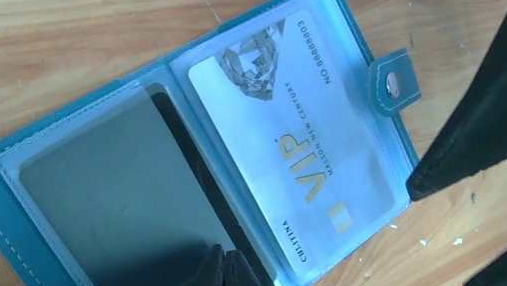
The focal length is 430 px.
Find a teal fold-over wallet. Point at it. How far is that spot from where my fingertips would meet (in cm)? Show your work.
Where the fingertips would meet: pixel (228, 259), depth: about 14.9 cm
Teal fold-over wallet: pixel (239, 148), depth: about 15.2 cm
Forward = object depth - fingertip depth = 15.2 - 14.9 = 0.3 cm
Right of the fingertips: about 0.4 cm
Down from the fingertips: about -3.8 cm
Straight-line distance = sqrt(forward^2 + right^2 + down^2) = sqrt(0.3^2 + 0.4^2 + (-3.8)^2) = 3.8 cm
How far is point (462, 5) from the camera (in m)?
0.223
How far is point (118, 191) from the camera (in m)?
0.138
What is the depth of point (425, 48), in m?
0.211
